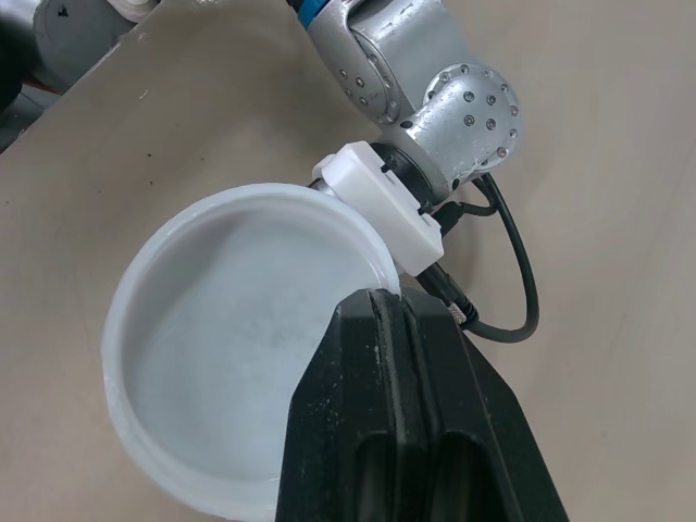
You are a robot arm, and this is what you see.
Find the distance between pixel (582, 361) and the lid located at (234, 326).
Options: 26.4 cm | 49.8 cm
Answer: 26.4 cm
Is pixel (414, 37) less than 40 cm from the camera?
Options: No | Yes
Answer: Yes
The lid located at (234, 326) vs pixel (153, 49), which is nearer the lens?
Options: the lid located at (234, 326) | pixel (153, 49)
Answer: the lid located at (234, 326)
Pixel (324, 369) is less than 20 cm from camera, true?
Options: No | Yes
Answer: Yes
Let me know the depth of pixel (554, 213).
Options: 29.4 cm | 54.6 cm
Answer: 29.4 cm
Please identify which of pixel (225, 256) and pixel (582, 361) is nearest the camera.
Options: pixel (225, 256) | pixel (582, 361)
Answer: pixel (225, 256)
i need the depth for pixel (124, 122)
Options: 21.9 cm | 48.2 cm
Answer: 21.9 cm
